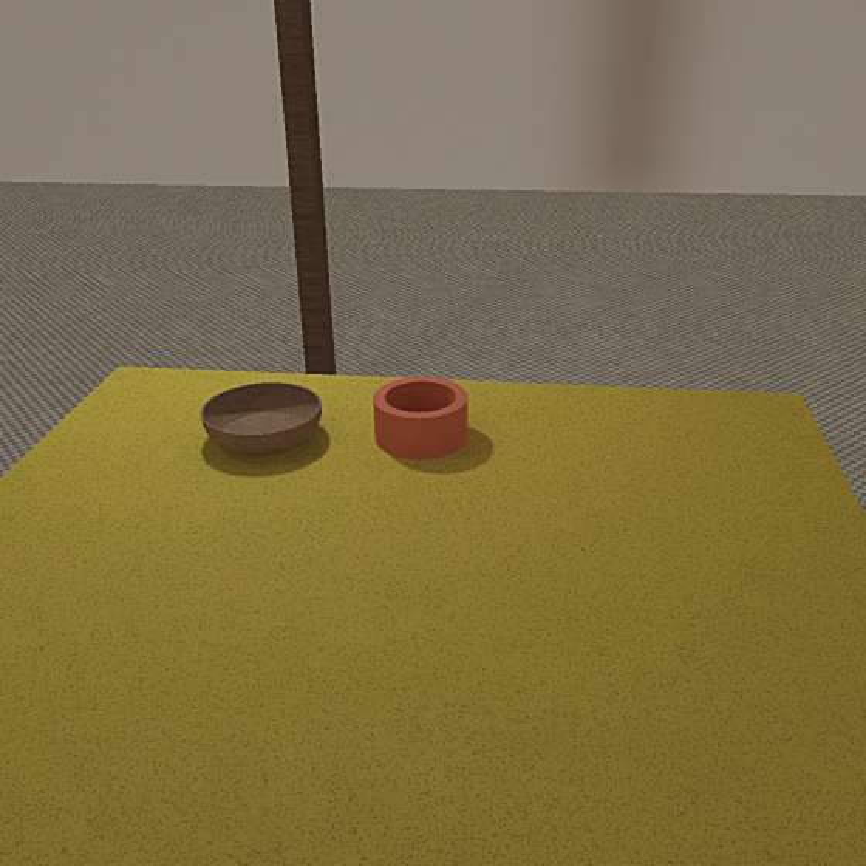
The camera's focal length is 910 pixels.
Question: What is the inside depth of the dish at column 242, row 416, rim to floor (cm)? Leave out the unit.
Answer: 3.0

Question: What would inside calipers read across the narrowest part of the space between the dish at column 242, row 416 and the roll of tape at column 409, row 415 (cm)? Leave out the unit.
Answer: 5.6

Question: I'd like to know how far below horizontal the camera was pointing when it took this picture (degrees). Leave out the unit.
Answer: 28

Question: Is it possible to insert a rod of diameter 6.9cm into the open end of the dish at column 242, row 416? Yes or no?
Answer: yes

